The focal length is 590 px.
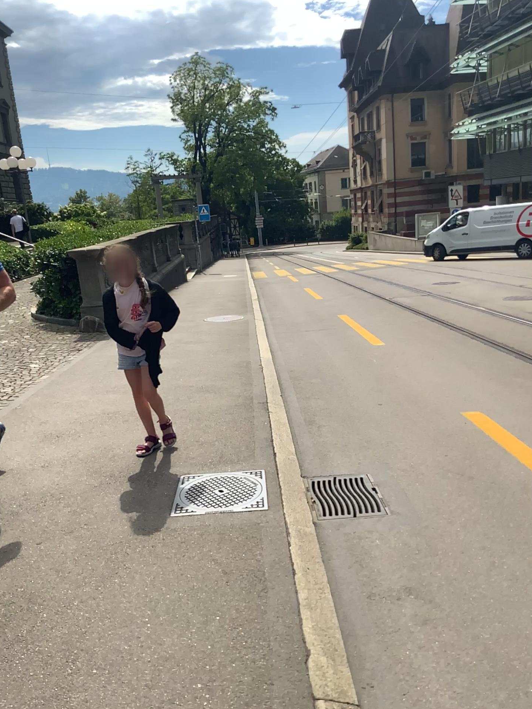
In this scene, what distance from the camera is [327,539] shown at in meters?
2.89

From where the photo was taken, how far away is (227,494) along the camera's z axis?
330cm

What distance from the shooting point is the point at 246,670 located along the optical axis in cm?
197

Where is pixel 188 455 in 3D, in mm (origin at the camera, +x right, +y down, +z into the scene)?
(-524, 684, 3995)

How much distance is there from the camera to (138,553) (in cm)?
273

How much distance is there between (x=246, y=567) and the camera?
2584 millimetres

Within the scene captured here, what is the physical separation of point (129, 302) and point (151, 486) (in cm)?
115

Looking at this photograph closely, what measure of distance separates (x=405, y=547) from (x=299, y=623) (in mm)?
792

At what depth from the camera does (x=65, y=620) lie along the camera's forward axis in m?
2.28

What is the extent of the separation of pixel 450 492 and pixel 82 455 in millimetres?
2379

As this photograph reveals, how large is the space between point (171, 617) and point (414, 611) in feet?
3.09

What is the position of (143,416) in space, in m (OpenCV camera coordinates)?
(-0.80, 0.41, 3.89)

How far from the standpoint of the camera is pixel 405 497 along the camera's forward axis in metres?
3.30

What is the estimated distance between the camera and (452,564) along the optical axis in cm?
263

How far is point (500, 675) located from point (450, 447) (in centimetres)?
209

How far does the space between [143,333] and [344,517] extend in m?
1.69

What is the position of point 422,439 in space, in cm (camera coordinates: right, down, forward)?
(108, 59, 412)

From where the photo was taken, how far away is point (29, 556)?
9.08 feet
